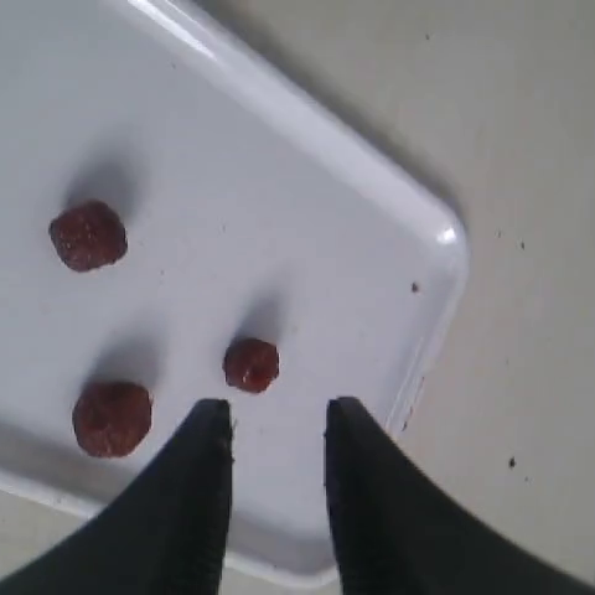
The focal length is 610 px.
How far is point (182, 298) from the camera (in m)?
0.258
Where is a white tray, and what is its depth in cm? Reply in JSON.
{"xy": [274, 229], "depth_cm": 27.8}
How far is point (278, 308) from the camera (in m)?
0.279
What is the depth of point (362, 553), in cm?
8.6
